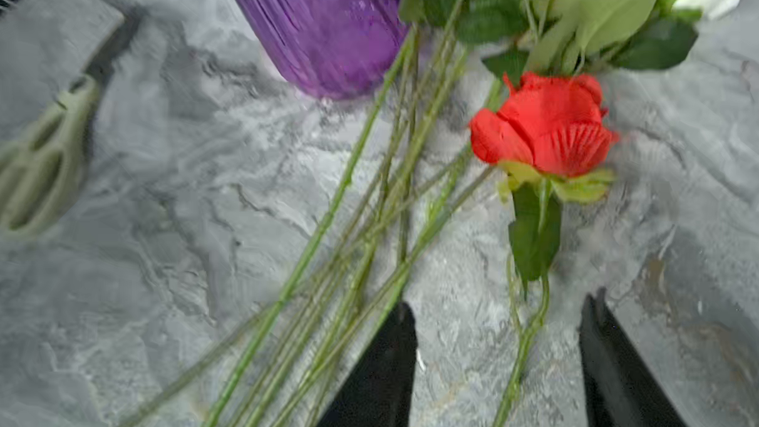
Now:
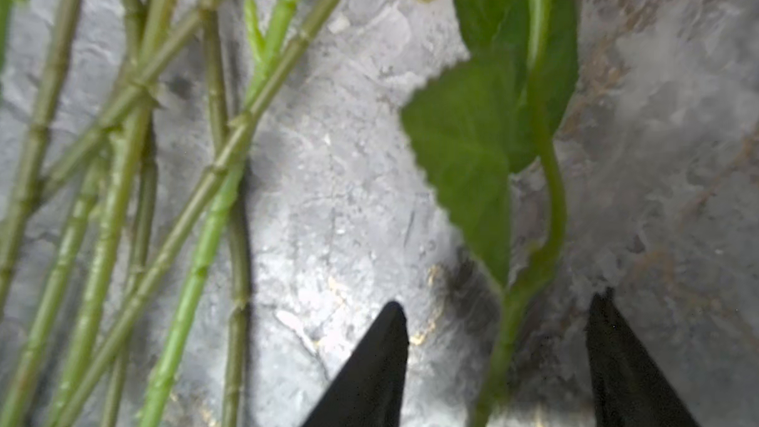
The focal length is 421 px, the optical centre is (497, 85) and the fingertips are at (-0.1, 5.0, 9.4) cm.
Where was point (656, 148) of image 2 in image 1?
[593, 281]
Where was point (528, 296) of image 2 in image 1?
[533, 340]
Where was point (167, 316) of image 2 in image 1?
[356, 345]
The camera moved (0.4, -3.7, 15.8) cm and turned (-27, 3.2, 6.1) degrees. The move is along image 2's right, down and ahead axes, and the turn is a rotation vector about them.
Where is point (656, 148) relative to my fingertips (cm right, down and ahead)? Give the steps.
Same point in image 1: (593, 281)
Lens distortion: small
Without the rotation = (593, 281) rotated by (27, -3.2, -6.1) degrees = (569, 61)
Disparity in x = 569 - 656 = -87 px
Pixels from centre = 569 - 497 = 72 px
Depth = (focal length * move right - pixels from centre * move ahead) / disparity = (421 * 0.4 - 72 * 15.8) / (-87) = (168.4 - 1137.6) / (-87) = -969.2 / (-87) = 11.1 cm
Right of the camera = (x - centre x) * depth / focal length = (656 - 497) * 11.1 / 421 = 4.2 cm
Down from the camera = (y - centre y) * depth / focal length = (148 - 85) * 11.1 / 421 = 1.7 cm
From the fingertips = (right, down, depth) - fingertips = (4.2, 1.7, 11.1) - (-0.1, 5.0, 9.4) = (4.3, -3.3, 1.7) cm
Would the fingertips close on that exact spot? no
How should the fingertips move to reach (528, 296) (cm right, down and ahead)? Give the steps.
Same point in image 1: (533, 340)
Lens distortion: small, but non-square pixels can throw off triangulation
Depth ~ 11.0 cm
Right of the camera ~ 0.8 cm
Down from the camera ~ 5.2 cm
From the fingertips = (right, down, depth) - fingertips = (0.8, 5.2, 11.0) - (-0.1, 5.0, 9.4) = (0.9, 0.2, 1.6) cm
Would the fingertips close on that exact spot? maybe
